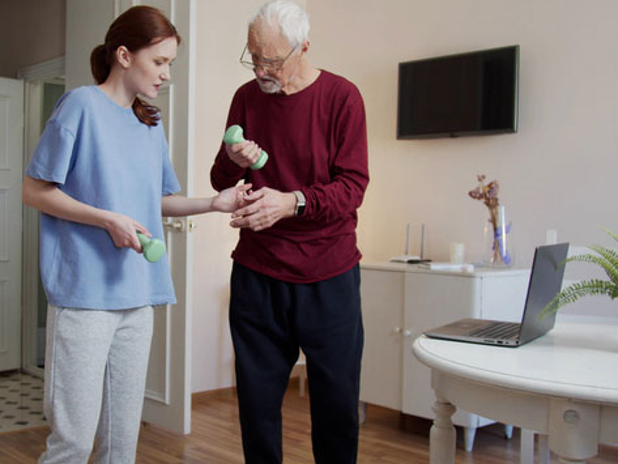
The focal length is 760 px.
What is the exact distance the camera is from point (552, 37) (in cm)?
383

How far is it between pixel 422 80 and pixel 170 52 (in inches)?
105

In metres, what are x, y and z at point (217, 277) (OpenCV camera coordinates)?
(-0.55, 0.27, 4.52)

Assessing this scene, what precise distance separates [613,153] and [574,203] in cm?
29

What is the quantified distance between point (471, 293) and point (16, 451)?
2.17 metres

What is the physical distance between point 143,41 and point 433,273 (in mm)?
2280

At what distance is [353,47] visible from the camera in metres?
4.76

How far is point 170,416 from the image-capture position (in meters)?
3.58

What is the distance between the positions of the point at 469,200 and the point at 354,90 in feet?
7.46

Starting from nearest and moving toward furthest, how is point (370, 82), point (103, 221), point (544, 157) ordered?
point (103, 221), point (544, 157), point (370, 82)

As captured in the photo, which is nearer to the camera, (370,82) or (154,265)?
(154,265)

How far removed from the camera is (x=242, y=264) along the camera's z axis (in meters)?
2.03

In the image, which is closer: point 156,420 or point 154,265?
point 154,265

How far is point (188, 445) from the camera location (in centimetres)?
346

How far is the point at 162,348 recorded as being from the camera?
141 inches

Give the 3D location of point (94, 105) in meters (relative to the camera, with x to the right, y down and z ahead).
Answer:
(-0.50, -0.29, 1.72)

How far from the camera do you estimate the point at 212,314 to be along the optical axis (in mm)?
4490

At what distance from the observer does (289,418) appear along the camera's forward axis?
13.3 ft

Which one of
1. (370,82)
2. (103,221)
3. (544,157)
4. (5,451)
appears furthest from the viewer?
(370,82)

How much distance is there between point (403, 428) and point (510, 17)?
2164 mm

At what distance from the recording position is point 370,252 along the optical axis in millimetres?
4725

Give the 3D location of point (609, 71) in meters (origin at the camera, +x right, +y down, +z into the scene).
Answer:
(1.38, -0.74, 3.64)

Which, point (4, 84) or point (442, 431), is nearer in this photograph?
point (442, 431)
